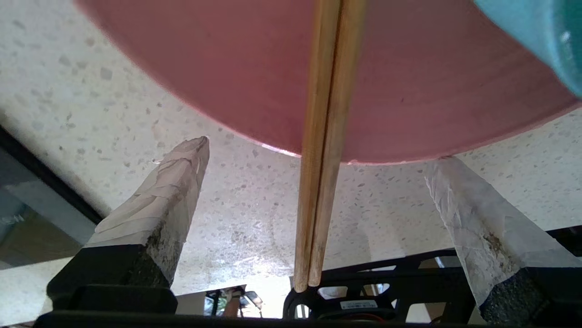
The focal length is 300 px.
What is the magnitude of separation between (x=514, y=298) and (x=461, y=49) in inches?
3.42

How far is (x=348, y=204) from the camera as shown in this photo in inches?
7.37

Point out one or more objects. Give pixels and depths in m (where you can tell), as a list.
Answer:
- chopsticks (318, 181)
- plate (227, 68): 0.104 m

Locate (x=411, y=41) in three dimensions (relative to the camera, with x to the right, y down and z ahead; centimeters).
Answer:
(4.6, -4.8, 11.0)

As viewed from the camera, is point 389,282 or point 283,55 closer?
point 283,55

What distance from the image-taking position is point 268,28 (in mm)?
102

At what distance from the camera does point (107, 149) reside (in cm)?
13.5

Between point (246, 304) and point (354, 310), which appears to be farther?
point (246, 304)

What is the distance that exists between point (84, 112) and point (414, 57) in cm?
13.4

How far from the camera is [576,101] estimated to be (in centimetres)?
10.2

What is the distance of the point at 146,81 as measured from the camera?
115 millimetres

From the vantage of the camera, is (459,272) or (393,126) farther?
(459,272)

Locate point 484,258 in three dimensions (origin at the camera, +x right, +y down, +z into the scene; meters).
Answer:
(0.057, 0.026, 0.085)

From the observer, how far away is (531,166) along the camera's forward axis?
0.598 ft

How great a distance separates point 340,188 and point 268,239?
0.217ft

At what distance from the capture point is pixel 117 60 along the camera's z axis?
0.355 feet

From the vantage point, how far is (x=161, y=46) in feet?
0.303
